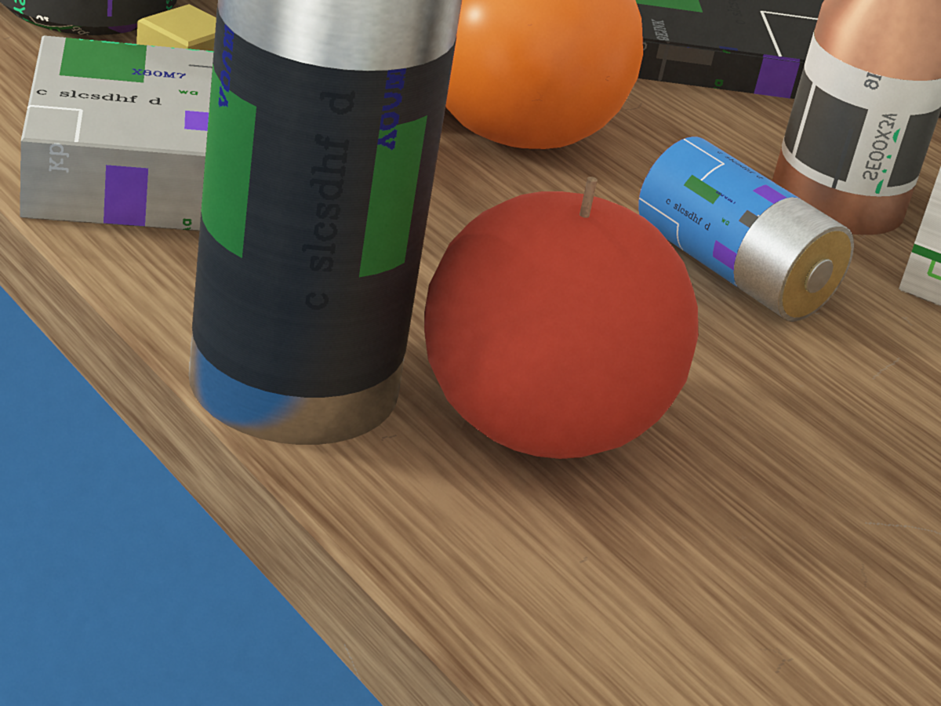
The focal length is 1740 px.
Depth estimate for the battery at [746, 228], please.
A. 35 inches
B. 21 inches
B

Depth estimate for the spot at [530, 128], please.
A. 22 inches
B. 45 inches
A

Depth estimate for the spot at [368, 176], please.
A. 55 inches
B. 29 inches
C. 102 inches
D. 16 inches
D

